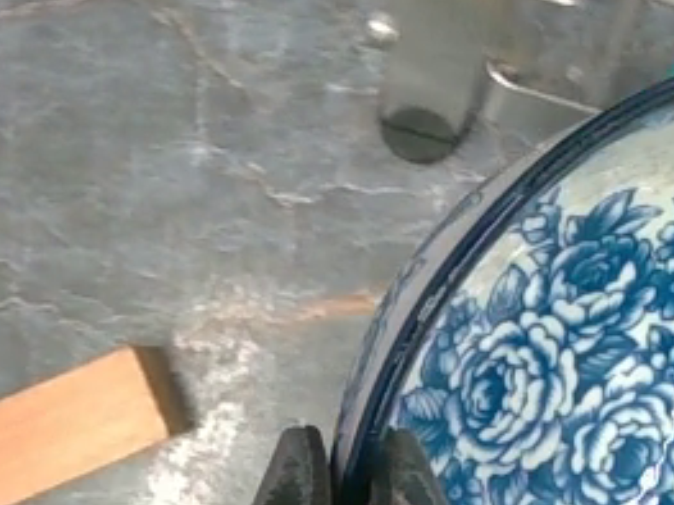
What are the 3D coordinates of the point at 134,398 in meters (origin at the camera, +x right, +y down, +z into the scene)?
(-0.048, 0.035, 0.262)

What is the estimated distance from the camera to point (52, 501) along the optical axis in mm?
285

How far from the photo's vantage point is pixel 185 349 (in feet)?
0.945

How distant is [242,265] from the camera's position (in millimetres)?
290

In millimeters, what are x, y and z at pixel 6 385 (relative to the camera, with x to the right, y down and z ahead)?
(-86, 35, 289)

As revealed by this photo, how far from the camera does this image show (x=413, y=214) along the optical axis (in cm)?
29.0

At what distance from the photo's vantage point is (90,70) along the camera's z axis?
297mm

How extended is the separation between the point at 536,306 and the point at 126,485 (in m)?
0.164

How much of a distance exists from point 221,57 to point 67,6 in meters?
0.043

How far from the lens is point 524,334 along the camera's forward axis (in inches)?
6.06

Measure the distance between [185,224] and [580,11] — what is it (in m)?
0.118

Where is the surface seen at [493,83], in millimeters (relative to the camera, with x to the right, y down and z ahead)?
(41, -44, 292)

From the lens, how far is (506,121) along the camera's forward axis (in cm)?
29.2

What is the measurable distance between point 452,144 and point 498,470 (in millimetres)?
149

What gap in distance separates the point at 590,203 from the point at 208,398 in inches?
6.16

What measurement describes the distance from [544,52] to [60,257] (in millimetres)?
138

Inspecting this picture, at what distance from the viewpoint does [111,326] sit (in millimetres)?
289

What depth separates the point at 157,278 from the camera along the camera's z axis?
0.290m
